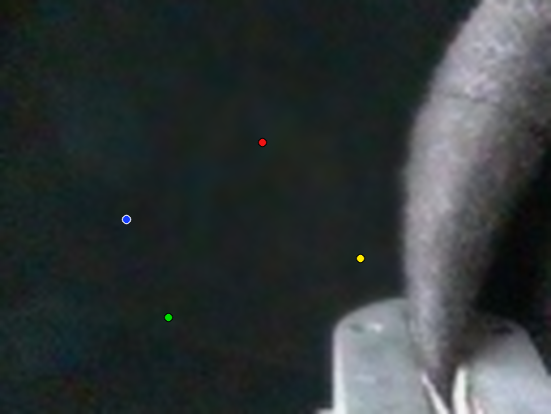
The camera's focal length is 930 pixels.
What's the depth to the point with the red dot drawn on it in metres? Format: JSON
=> {"result_m": 1.3}
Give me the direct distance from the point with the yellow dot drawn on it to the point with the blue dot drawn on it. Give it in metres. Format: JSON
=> {"result_m": 0.3}
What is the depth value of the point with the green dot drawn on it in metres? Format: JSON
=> {"result_m": 1.3}
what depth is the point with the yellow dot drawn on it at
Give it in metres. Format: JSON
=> {"result_m": 1.4}
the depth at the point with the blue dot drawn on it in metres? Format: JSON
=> {"result_m": 1.3}
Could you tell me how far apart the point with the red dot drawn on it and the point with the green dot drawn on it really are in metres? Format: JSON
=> {"result_m": 0.3}
